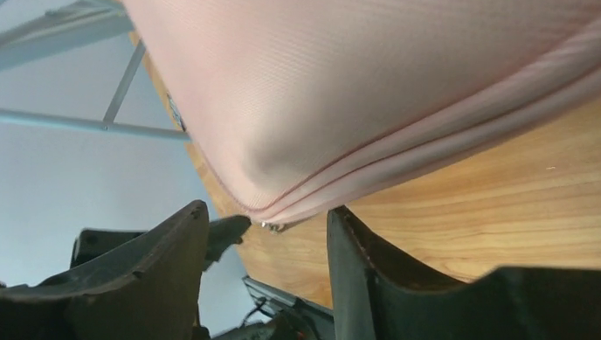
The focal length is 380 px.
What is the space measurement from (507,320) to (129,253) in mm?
82

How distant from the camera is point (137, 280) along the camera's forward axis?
7.5 cm

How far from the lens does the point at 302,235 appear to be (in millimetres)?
432

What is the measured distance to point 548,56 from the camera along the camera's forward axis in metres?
0.075

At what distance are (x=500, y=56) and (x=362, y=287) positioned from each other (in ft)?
0.181

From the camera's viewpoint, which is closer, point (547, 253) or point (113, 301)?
point (113, 301)

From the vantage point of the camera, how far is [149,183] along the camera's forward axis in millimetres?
865

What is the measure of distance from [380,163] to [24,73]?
2.883 ft

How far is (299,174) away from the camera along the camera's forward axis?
0.140 m

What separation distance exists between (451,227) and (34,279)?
0.860 m

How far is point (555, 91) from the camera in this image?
0.079m

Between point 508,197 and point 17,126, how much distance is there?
0.942m

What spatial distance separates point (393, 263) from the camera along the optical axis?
0.084 meters

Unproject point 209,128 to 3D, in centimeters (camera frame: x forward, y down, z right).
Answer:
(18.3, -2.1, -4.5)

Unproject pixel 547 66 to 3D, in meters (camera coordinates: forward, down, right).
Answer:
(0.076, -0.020, 0.048)

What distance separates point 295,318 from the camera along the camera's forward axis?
59.1cm

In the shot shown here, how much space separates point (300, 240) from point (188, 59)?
30.9 centimetres

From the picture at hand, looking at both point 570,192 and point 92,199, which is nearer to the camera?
point 570,192

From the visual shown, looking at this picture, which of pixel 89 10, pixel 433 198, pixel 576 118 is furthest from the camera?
pixel 89 10

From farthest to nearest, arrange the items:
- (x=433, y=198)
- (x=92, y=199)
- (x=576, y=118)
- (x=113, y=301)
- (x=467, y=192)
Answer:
(x=92, y=199), (x=433, y=198), (x=467, y=192), (x=576, y=118), (x=113, y=301)

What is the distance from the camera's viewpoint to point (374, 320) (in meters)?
0.065

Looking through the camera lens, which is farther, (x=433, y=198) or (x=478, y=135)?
(x=433, y=198)

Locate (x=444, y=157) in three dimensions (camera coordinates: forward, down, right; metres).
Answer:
(0.098, -0.003, 0.037)
